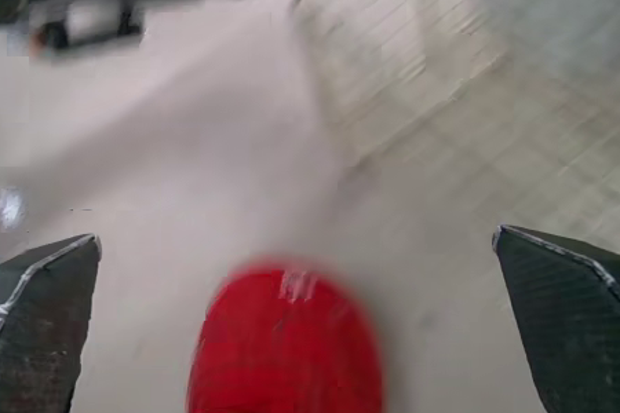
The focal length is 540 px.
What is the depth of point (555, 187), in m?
0.257
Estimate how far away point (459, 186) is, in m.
0.275
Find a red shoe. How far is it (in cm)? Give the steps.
Pixel: (284, 388)
Edge pixels: (189, 391), (382, 391)
Size in the image = 382 - 189 = 193 px
Physical size ≈ 7.5 cm
Depth = focal length · physical size / size in the image = 540 · 7.5 / 193 = 21.0 cm
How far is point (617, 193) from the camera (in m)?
0.245
